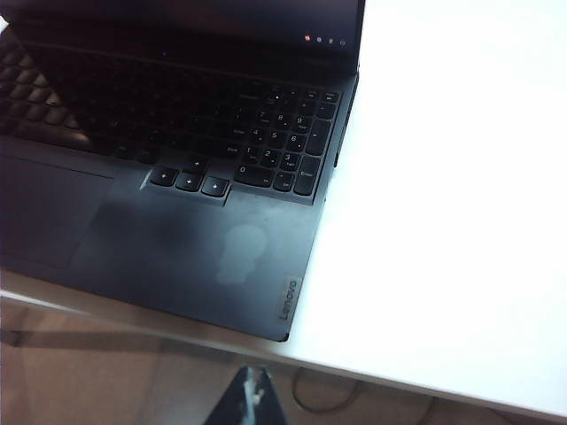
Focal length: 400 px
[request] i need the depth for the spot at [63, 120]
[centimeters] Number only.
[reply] 33.7
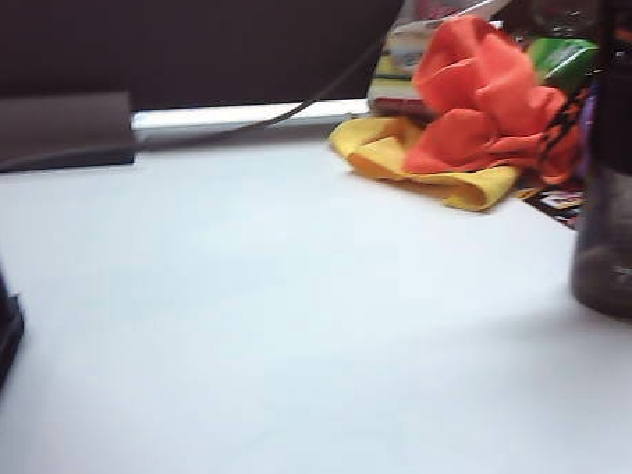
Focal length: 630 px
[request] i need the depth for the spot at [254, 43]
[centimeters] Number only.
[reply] 76.8
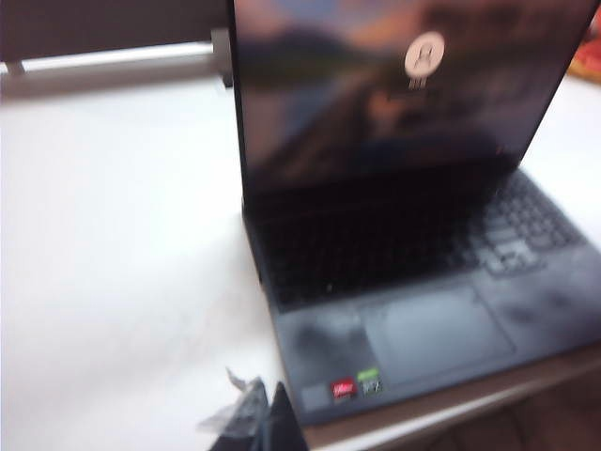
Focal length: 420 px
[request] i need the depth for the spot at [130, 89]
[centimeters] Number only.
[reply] 69.3
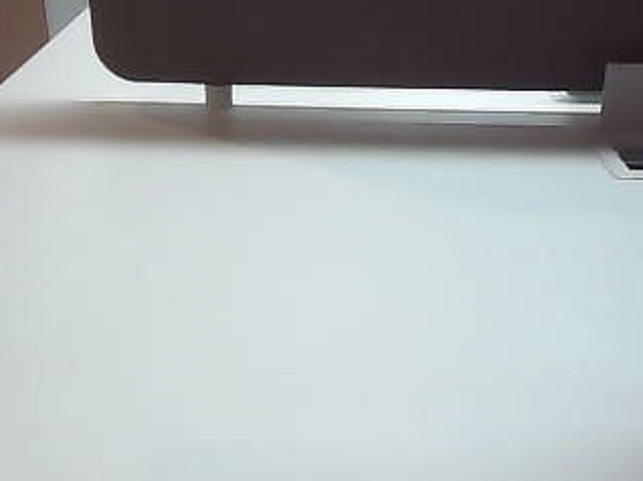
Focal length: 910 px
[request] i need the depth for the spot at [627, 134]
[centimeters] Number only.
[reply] 76.7
